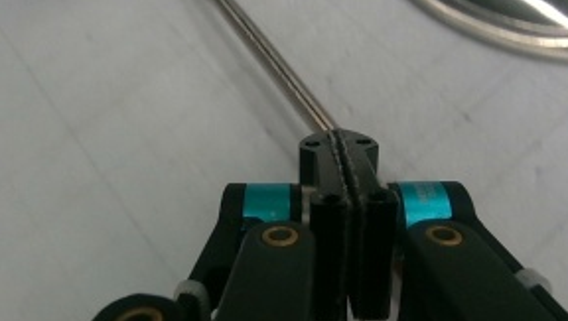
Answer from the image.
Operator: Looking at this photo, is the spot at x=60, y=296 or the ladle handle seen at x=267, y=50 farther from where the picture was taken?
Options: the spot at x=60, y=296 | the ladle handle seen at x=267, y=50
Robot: the ladle handle seen at x=267, y=50
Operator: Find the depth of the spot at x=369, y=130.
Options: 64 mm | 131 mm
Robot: 131 mm
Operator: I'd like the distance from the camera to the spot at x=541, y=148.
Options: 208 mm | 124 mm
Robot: 124 mm
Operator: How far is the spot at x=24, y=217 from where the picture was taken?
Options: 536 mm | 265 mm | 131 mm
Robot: 131 mm
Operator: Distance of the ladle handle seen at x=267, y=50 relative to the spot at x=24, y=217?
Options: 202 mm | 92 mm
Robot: 92 mm
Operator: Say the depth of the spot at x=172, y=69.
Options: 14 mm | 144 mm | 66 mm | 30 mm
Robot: 144 mm
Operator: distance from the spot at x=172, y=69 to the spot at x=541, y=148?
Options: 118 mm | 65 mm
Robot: 118 mm
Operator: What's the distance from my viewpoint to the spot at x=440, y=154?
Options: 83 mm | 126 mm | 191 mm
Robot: 126 mm
